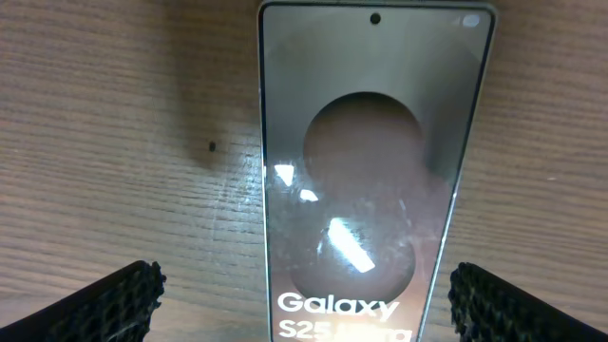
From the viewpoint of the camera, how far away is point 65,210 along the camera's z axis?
14.1 cm

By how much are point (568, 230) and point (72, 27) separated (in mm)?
220

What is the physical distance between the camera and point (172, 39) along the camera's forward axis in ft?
0.363

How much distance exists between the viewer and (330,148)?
118 millimetres

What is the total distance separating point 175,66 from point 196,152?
34 mm

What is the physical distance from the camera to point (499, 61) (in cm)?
11.1

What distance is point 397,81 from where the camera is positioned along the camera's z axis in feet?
0.355

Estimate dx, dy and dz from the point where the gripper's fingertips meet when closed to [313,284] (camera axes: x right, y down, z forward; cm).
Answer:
(0.4, 1.9, 4.9)

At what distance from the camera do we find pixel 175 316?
166 mm

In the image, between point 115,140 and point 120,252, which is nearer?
point 115,140

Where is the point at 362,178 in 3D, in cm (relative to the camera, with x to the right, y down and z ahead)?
(2.2, 0.3, 12.3)

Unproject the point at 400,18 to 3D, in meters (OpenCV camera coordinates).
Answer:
(0.031, -0.050, 0.100)

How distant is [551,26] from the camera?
10.6 centimetres

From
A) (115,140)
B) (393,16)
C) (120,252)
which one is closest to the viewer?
(393,16)

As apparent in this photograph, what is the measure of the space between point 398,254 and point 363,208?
0.029 m

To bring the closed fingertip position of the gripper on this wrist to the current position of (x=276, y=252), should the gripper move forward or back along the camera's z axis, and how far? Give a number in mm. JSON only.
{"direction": "forward", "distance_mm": 43}

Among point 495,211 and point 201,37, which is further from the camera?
point 495,211

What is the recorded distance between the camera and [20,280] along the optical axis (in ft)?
0.520

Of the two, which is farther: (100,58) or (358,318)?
(358,318)

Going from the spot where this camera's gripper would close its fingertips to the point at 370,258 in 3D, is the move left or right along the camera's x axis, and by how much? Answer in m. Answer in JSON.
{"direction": "right", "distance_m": 0.029}

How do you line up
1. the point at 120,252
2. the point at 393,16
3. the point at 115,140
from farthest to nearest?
the point at 120,252, the point at 115,140, the point at 393,16

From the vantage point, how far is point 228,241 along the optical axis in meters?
0.146

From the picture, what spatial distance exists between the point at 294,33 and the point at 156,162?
7.8 centimetres

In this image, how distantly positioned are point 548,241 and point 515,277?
0.024m

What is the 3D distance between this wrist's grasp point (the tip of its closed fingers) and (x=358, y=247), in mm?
47

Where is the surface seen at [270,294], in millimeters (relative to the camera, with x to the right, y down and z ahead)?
(-17, 59, 148)

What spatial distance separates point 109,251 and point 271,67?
12.0 cm
